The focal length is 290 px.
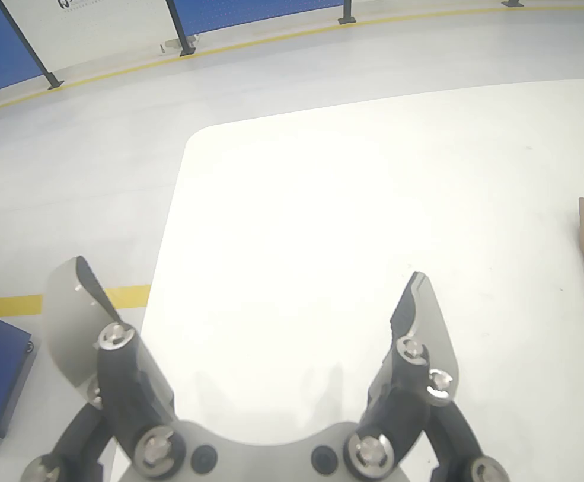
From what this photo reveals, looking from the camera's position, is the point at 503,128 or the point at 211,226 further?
the point at 503,128

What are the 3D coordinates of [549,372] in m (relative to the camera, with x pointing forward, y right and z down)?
(0.240, 0.223, 0.113)

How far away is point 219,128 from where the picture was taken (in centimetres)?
53.9

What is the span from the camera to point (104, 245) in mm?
1304

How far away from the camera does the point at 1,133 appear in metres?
2.30

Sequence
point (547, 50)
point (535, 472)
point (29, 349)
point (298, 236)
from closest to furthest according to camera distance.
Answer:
point (535, 472)
point (298, 236)
point (29, 349)
point (547, 50)

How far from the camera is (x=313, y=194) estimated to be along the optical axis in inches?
15.85

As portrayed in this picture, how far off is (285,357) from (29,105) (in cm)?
380.0

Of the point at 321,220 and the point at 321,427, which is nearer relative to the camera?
the point at 321,427

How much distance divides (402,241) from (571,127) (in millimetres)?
361

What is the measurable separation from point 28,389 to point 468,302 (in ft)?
4.63

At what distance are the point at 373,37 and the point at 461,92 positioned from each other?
244.3 centimetres

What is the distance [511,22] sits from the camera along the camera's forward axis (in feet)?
8.03

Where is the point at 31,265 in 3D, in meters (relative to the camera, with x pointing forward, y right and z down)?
(1.278, -1.301, 0.117)

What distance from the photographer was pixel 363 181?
409mm

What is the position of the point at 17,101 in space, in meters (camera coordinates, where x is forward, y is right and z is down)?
(2.727, -2.889, -1.499)

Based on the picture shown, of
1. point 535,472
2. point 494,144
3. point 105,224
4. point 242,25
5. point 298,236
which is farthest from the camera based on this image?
point 242,25

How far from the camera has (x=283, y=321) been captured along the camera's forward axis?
0.953 feet

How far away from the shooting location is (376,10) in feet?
8.85

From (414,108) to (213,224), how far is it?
1.299 ft

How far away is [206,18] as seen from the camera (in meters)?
2.61

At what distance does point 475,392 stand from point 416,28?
310.5 cm

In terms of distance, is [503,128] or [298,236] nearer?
[298,236]
